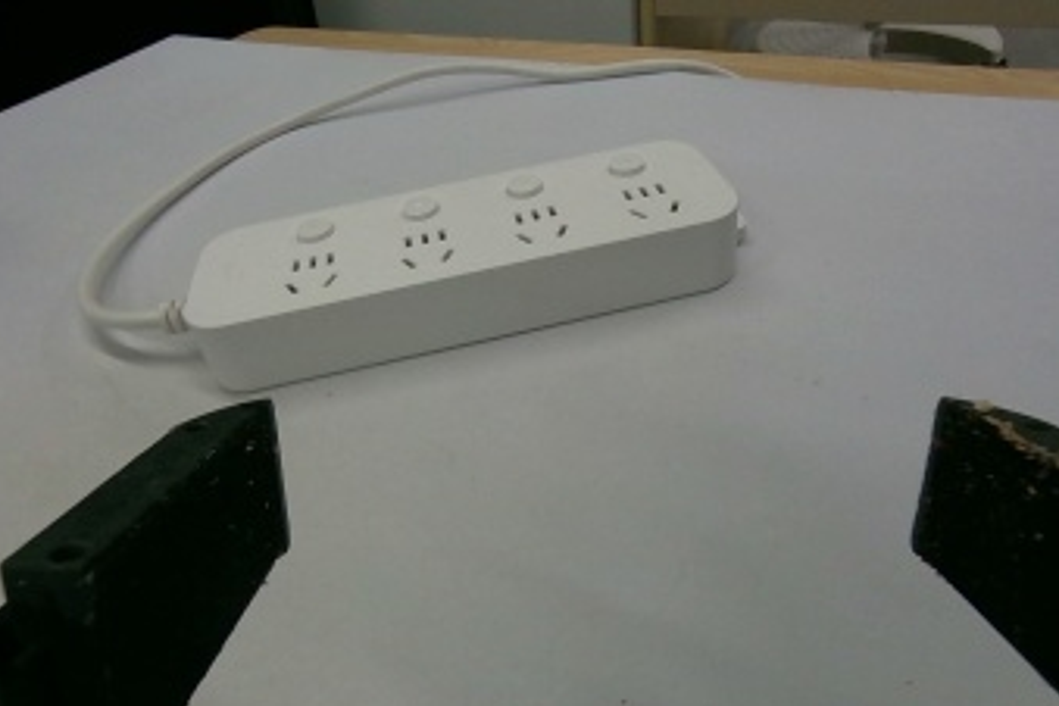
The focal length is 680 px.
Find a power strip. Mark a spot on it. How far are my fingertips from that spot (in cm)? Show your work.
Where the fingertips would meet: at (583, 426), depth ≈ 11.2 cm
Power strip: at (357, 285), depth ≈ 23.3 cm
Forward = object depth - fingertip depth = 23.3 - 11.2 = 12.1 cm
Right of the fingertips ≈ -6.8 cm
Down from the fingertips ≈ -4.0 cm
Straight-line distance = √(forward² + right² + down²) = √(12.1² + (-6.8)² + (-4.0)²) = 14.4 cm
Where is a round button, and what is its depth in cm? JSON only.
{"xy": [423, 207], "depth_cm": 26.5}
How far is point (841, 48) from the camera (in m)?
1.560
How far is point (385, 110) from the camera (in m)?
0.425
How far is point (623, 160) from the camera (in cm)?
26.8
